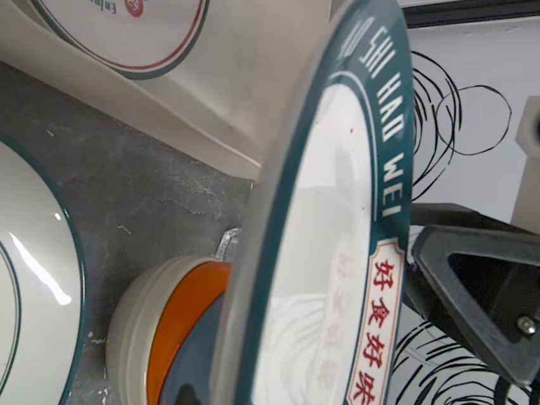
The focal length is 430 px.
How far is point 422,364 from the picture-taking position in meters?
0.770

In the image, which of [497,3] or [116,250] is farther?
[497,3]

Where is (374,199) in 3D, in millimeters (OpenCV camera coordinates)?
(49, -2, 214)

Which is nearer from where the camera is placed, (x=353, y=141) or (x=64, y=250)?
(x=353, y=141)

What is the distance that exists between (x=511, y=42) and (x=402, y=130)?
29.16 inches

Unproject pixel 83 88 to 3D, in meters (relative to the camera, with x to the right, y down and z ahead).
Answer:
(-0.098, -0.056, 0.208)

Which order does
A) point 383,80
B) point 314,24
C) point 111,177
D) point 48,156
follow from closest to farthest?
point 383,80 < point 48,156 < point 111,177 < point 314,24

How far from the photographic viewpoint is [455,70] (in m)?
0.830

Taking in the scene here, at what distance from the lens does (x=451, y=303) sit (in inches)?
8.27

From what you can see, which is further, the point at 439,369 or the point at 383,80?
the point at 439,369

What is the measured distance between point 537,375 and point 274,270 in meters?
0.209

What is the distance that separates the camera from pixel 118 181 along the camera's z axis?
0.296m

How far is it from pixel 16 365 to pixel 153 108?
0.483ft

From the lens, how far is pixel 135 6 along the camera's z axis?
11.13 inches

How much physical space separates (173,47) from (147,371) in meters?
0.223

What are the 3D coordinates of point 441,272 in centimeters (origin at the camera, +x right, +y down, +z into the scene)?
(7.5, 2.8, 20.7)

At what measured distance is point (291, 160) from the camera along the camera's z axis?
8.3 centimetres

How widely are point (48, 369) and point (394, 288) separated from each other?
0.624ft

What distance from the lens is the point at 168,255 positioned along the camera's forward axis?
14.19 inches

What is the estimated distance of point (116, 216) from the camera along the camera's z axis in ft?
0.977

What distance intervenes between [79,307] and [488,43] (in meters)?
0.834

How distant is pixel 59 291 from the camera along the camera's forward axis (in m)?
0.228

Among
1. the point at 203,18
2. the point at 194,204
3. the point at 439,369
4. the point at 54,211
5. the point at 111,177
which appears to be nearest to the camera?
the point at 54,211
